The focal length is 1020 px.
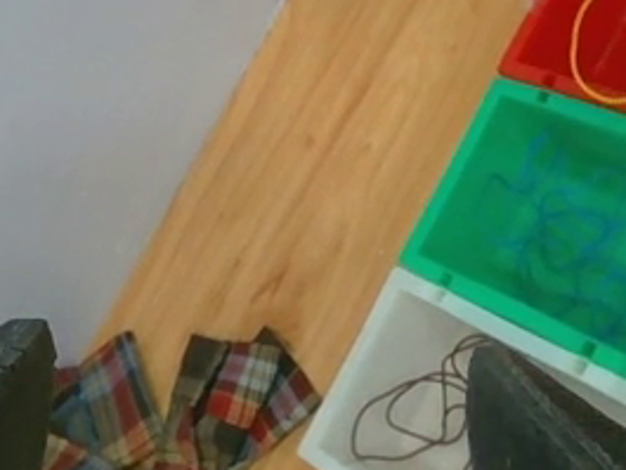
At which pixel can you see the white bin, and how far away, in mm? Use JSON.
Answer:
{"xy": [353, 461], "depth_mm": 587}

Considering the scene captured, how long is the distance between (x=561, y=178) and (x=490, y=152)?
2.33 inches

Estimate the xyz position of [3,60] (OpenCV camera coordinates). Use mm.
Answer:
(-205, -116, 663)

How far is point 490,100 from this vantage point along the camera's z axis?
578 mm

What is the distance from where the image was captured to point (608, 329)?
575 mm

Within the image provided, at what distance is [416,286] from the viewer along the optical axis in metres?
0.565

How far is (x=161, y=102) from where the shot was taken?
2.523 feet

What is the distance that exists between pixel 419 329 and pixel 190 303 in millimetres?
238

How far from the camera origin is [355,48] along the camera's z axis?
752mm

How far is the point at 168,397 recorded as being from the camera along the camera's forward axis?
74.8cm

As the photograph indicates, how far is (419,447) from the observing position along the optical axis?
2.019 ft

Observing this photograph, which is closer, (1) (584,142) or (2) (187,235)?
(1) (584,142)

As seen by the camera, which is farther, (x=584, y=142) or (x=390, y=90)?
(x=390, y=90)

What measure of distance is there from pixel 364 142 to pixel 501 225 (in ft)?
0.460

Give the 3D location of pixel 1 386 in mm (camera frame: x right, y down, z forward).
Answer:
(-37, 18, 120)

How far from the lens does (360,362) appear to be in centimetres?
57.3

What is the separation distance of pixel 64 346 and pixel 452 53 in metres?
0.373
